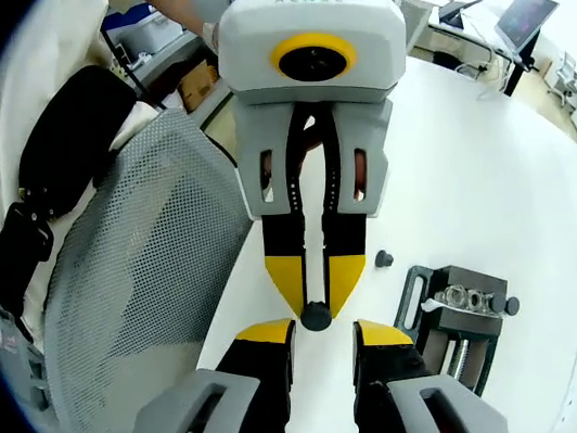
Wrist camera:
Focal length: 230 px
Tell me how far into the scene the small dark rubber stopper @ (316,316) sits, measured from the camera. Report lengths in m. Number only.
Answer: 0.124
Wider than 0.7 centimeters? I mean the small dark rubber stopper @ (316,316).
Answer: Yep.
